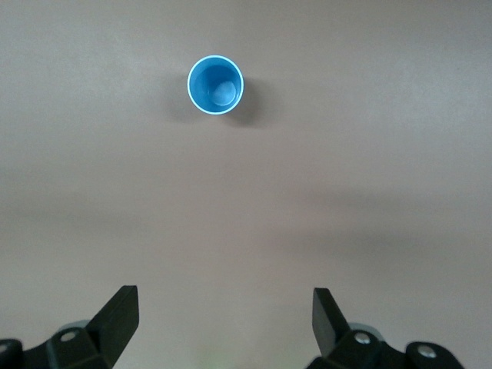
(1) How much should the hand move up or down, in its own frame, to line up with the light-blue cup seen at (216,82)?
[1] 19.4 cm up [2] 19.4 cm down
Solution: 1
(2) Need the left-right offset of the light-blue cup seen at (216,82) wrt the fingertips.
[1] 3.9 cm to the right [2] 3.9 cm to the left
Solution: 2
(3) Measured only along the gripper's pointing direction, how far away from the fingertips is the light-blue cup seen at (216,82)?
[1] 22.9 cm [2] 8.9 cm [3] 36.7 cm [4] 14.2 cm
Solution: 3
